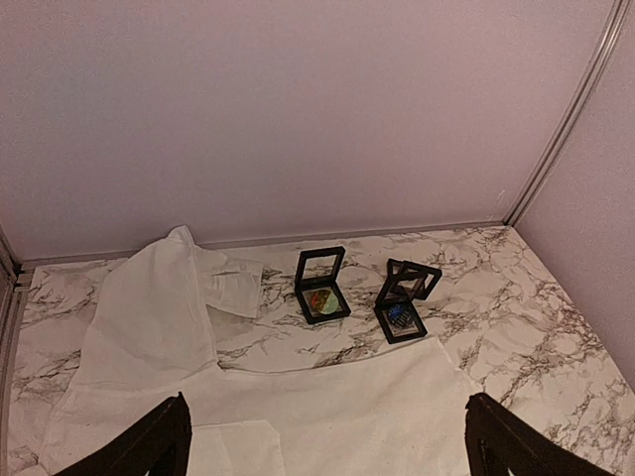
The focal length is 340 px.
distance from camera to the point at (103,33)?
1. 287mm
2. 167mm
1. 287mm
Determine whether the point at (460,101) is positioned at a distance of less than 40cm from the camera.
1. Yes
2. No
2. No
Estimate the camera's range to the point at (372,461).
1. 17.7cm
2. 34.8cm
2. 34.8cm
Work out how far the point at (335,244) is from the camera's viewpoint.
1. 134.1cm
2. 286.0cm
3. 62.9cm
3. 62.9cm
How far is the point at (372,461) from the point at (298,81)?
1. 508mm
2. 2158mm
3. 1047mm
1. 508mm
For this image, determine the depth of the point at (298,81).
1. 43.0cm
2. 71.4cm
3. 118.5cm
1. 43.0cm
